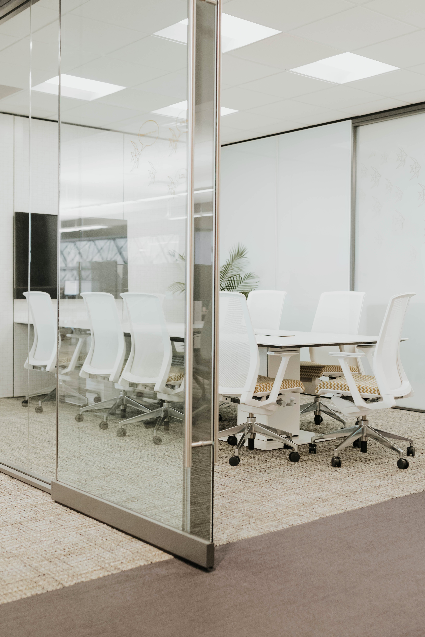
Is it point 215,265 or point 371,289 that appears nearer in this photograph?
point 215,265

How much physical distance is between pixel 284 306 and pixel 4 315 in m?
4.16

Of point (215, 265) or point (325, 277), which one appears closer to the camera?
point (215, 265)

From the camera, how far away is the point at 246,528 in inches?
126

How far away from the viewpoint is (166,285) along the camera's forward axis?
294 cm

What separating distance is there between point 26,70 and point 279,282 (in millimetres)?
4513

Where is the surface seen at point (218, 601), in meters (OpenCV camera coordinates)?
(0.02, 0.99, 2.42)

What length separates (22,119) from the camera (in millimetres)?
4118

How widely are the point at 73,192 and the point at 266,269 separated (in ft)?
15.9

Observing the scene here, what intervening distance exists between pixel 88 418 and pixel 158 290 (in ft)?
2.69

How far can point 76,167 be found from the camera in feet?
11.5

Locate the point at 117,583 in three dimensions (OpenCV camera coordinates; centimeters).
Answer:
(-35, 98, 257)

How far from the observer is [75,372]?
11.6 feet

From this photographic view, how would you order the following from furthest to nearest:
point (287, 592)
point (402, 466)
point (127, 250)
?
point (402, 466) > point (127, 250) > point (287, 592)

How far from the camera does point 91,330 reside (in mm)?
3394

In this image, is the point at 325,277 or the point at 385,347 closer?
the point at 385,347

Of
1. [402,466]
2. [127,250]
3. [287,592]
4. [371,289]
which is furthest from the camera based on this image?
[371,289]

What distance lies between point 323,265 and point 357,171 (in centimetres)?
106

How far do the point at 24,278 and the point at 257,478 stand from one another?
5.97 ft

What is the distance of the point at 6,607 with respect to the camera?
94.0 inches

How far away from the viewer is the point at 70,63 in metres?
3.51

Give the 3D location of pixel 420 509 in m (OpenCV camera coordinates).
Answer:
(1.06, 0.97, 3.51)

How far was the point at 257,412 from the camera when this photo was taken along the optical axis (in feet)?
16.3
